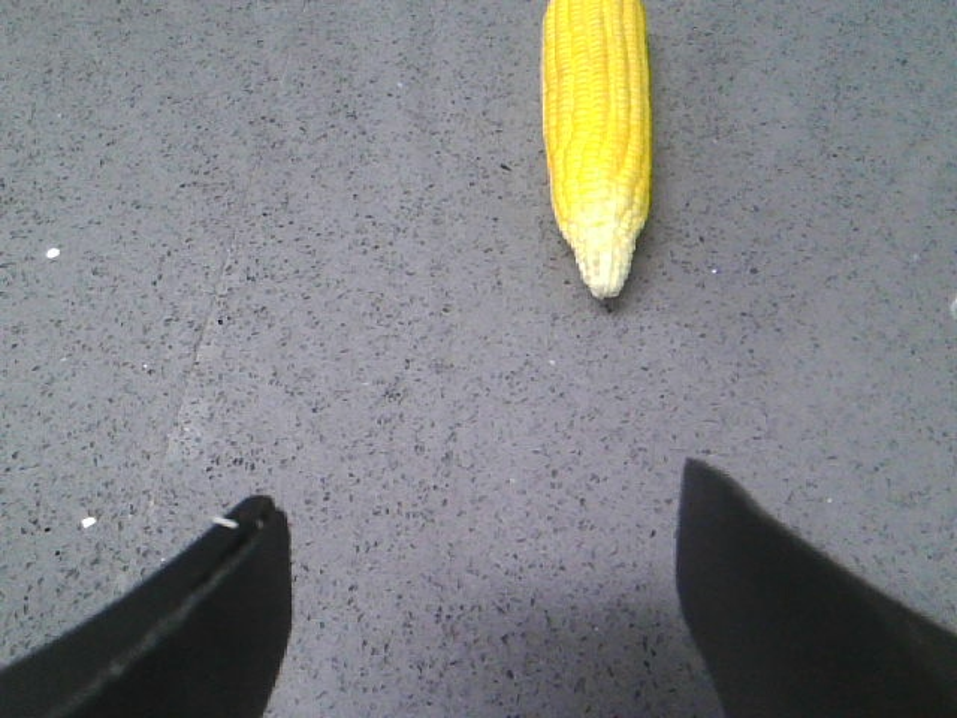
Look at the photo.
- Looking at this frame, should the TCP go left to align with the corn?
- No.
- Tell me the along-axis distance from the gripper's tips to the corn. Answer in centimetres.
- The corn is 22.9 centimetres ahead.
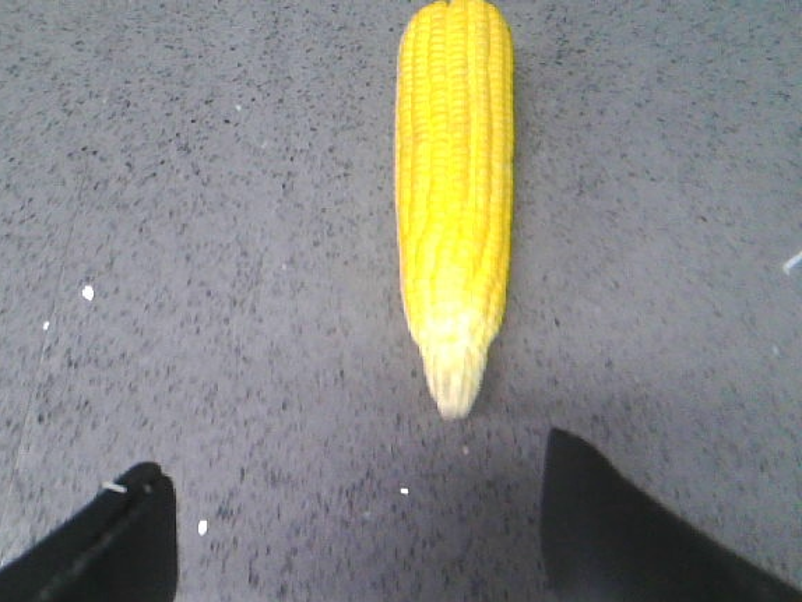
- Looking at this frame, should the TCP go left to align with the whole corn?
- No.
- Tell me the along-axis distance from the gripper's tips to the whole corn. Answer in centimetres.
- The whole corn is 17.5 centimetres ahead.
